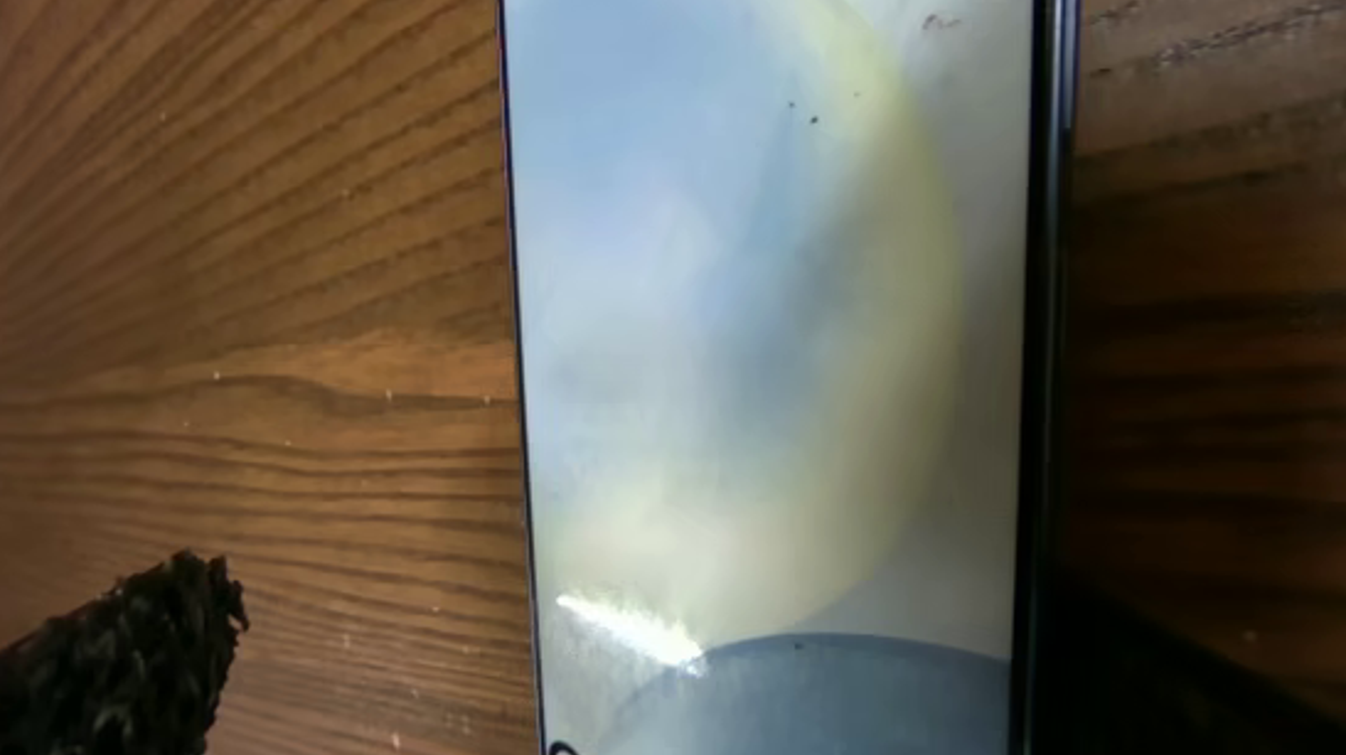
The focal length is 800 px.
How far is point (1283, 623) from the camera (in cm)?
8.6
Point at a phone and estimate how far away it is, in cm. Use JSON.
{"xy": [788, 33], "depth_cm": 9.4}
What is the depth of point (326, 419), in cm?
16.2
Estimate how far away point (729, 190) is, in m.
0.10
